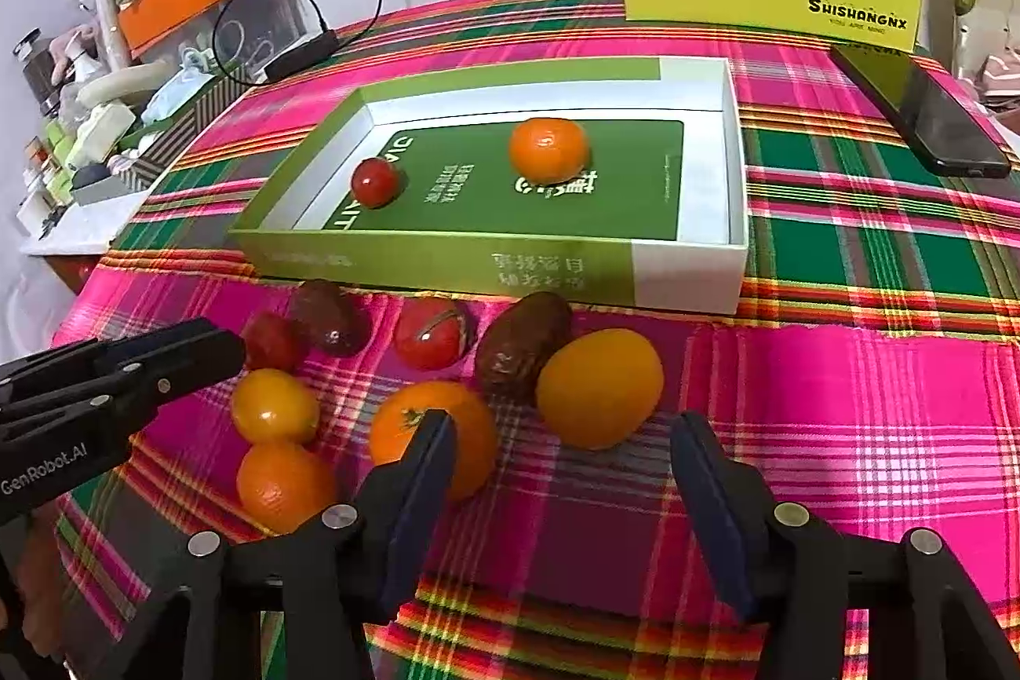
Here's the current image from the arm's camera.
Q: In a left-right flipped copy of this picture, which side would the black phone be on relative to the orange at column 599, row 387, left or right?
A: left
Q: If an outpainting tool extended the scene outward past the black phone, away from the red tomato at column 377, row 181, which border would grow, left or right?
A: right
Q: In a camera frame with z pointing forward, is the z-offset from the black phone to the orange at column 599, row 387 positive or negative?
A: negative
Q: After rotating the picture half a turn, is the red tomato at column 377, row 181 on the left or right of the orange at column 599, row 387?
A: right
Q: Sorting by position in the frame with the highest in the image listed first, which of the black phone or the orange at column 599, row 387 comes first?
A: the black phone
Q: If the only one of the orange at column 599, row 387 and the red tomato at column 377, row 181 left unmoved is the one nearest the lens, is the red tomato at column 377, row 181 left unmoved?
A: no
